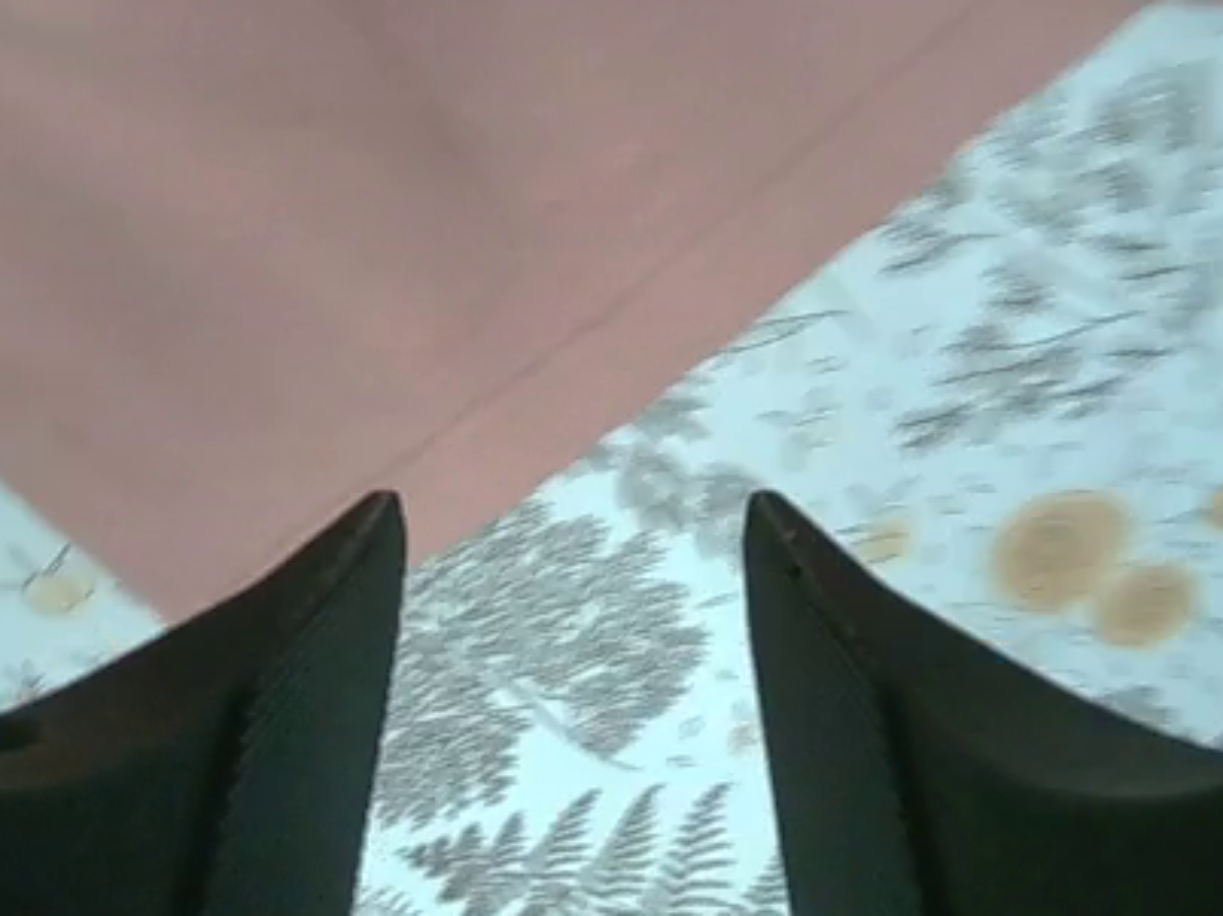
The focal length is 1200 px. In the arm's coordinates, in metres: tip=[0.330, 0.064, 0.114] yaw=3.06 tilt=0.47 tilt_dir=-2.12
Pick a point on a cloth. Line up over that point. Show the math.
Cloth: at (272, 59)
Where the gripper would land: (462, 234)
Gap right in the image: about -0.033 m
Gap up in the image: about 0.037 m
Image right, in the arm's axes = (cos(yaw), sin(yaw)) = (cos(3.06), sin(3.06)) = (-0.997, 0.082)
Image up, in the arm's axes = (-sin(yaw), cos(yaw)) = (-0.082, -0.997)
Move = gap right * image right + gap up * image up = -0.033 * (-0.997, 0.082) + 0.037 * (-0.082, -0.997) = (0.030, -0.040) m
Target = tip + move = (0.330, 0.064) + (0.030, -0.040) = (0.360, 0.024) m
Length of the move = sqrt(0.030^2 + (-0.040)^2) = 0.050 m
Lined up already (within 0.02 m)? 0.050 >= 0.02, so no
